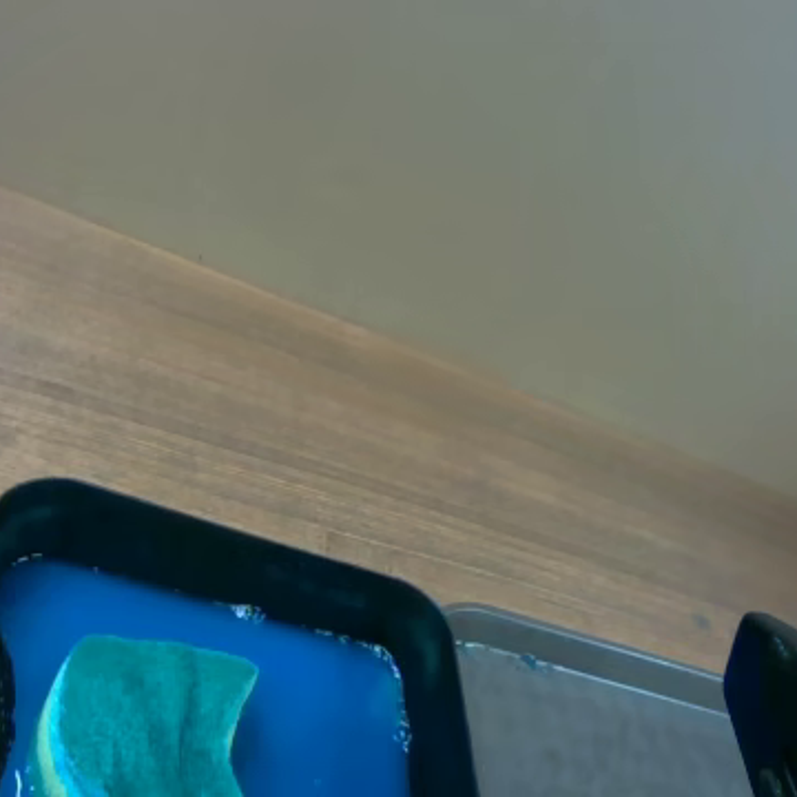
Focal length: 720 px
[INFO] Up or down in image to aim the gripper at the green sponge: down
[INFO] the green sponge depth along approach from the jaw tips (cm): 9
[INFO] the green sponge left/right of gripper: left
